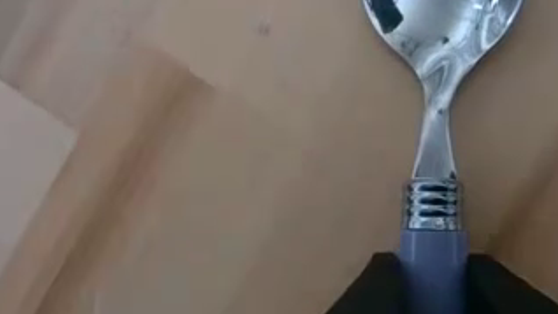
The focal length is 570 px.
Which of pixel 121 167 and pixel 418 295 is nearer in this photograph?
pixel 418 295

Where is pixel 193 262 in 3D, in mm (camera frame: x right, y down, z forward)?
(-18, 24, 133)

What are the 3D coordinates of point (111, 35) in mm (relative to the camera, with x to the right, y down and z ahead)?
(-39, -29, 148)

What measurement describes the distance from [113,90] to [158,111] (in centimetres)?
1.3

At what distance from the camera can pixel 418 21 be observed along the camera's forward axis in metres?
0.111

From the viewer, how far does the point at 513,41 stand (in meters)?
0.114

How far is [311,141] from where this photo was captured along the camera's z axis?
5.01 inches

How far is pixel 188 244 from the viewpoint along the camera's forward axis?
0.134m

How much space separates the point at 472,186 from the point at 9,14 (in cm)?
12.3

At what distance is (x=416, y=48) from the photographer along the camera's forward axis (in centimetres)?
11.1

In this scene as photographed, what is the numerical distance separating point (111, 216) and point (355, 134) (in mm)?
61

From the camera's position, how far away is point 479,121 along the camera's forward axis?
11.5 cm

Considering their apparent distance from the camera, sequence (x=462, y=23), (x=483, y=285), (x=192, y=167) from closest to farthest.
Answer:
(x=483, y=285) → (x=462, y=23) → (x=192, y=167)

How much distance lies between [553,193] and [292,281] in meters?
0.059

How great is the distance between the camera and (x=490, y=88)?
11.5 cm

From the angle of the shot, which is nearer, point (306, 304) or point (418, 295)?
point (418, 295)

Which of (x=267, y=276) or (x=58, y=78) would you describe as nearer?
(x=267, y=276)

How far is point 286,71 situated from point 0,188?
77mm

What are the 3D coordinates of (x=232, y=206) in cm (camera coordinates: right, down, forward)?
(-1.0, 1.1, 13.2)

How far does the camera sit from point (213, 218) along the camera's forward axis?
0.133 metres

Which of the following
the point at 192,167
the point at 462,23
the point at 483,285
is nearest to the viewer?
the point at 483,285

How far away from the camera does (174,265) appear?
0.442 ft
